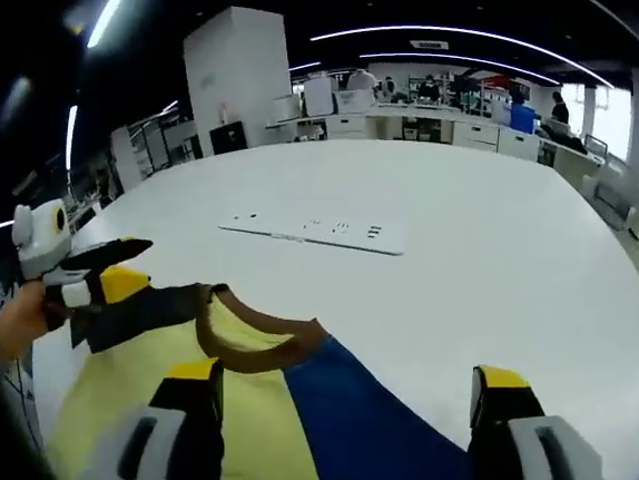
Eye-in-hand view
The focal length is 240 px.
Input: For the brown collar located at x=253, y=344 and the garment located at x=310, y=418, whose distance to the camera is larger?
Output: the brown collar
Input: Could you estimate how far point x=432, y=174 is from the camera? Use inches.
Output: 17.3 in
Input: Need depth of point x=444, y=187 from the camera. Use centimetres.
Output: 38.1 cm
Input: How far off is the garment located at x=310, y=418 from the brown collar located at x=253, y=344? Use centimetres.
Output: 7.6 cm
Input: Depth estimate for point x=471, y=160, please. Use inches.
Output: 19.9 in
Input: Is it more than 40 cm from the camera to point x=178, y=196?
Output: yep
